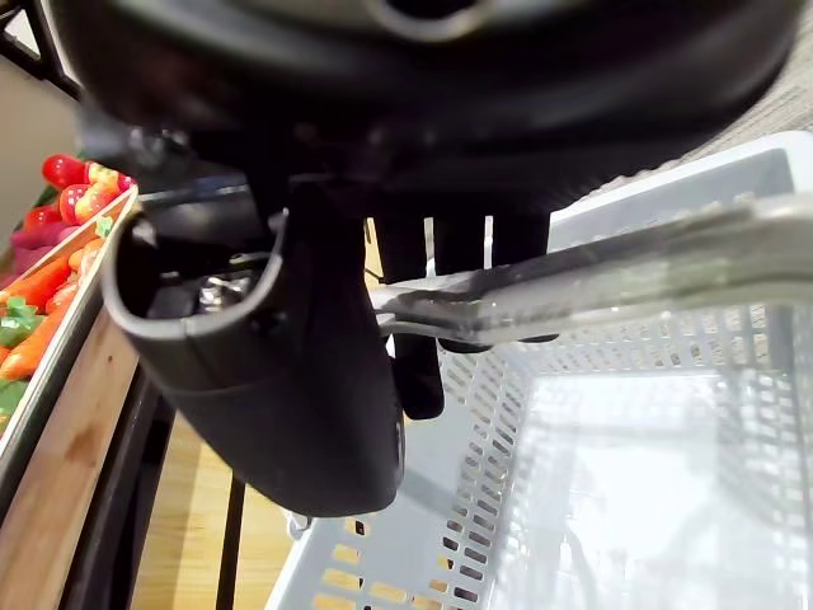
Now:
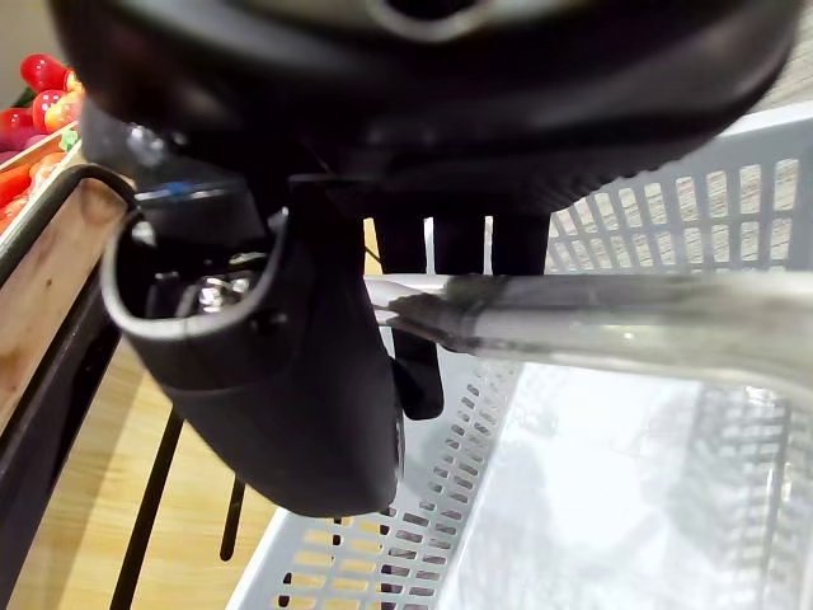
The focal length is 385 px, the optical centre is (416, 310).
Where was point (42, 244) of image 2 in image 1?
[99, 325]
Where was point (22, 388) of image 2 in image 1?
[100, 462]
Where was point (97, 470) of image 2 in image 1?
[178, 531]
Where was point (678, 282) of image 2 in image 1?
moved
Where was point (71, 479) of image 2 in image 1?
[156, 544]
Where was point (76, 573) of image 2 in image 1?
out of view
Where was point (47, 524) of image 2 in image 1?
[140, 591]
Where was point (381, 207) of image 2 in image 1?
on the gripper
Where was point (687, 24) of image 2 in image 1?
on the gripper
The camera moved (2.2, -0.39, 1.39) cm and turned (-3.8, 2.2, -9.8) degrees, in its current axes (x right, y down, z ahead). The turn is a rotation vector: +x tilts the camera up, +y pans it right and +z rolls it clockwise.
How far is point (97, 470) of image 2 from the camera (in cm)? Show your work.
Same point in image 1: (178, 531)
Lens distortion: small
Without the rotation = (178, 531) rotated by (3.8, -2.2, 9.8) degrees = (133, 460)
Disparity in x = 133 - 97 = 36 px
Pixels from centre = 133 - 416 = -283 px
Depth = (focal length * move right - pixels from centre * move ahead) / disparity = (385 * 2.2 - (-283) * 1.39) / 36 = (847 - (-393.37)) / 36 = 1240.37 / 36 = 34.5 cm
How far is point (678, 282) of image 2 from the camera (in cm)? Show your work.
Same point in image 1: it moved, so can't triangulate
Estimated depth: about 6.8 cm
